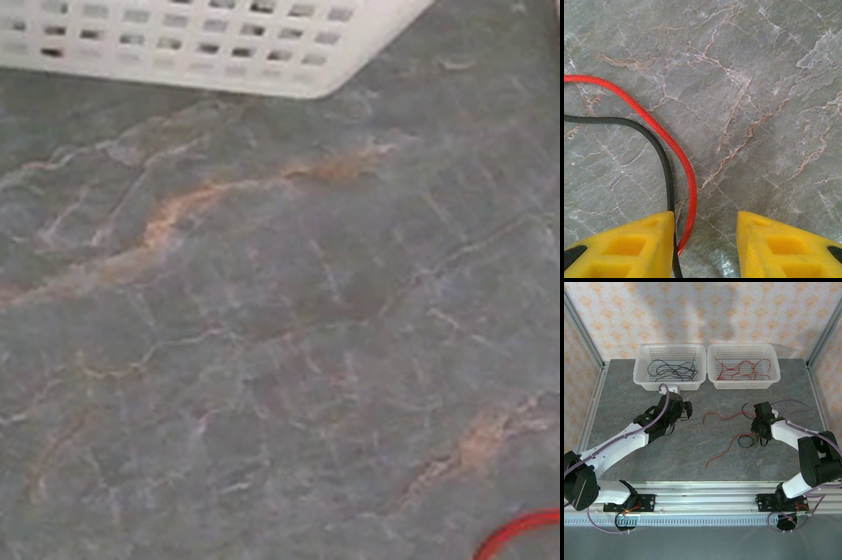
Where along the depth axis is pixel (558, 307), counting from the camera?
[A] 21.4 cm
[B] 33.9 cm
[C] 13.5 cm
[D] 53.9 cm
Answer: B
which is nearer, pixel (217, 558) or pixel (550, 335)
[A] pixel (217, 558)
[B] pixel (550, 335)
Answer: A
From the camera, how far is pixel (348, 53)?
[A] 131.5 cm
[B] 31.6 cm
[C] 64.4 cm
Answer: B
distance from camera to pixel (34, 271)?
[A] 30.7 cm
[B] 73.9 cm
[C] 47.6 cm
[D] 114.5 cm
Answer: A
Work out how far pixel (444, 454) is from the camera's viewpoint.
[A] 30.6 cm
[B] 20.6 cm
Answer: A
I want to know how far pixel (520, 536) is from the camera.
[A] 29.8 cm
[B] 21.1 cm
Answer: A
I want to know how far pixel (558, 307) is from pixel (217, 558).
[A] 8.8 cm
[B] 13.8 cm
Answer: B
